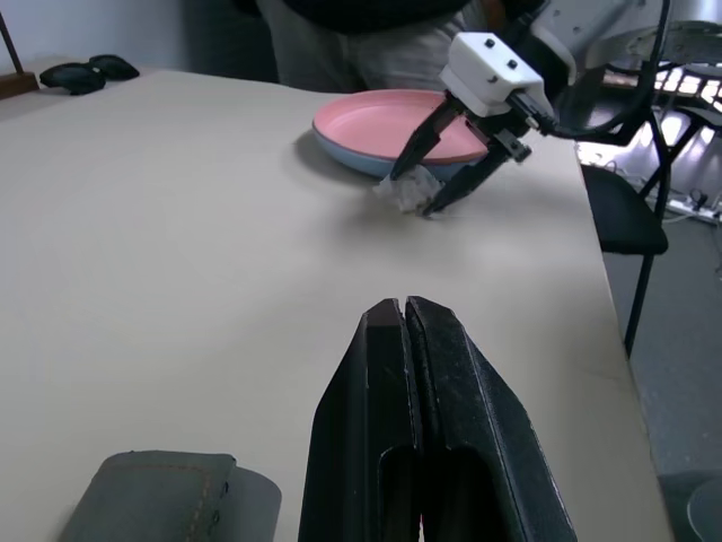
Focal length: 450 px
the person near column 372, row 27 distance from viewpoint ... 76.3 cm
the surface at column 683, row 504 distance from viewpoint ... 30.7 cm
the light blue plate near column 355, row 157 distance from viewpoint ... 38.6 cm
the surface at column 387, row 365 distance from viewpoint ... 6.9 cm
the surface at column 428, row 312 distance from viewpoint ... 8.1 cm
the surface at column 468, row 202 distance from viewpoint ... 37.5 cm
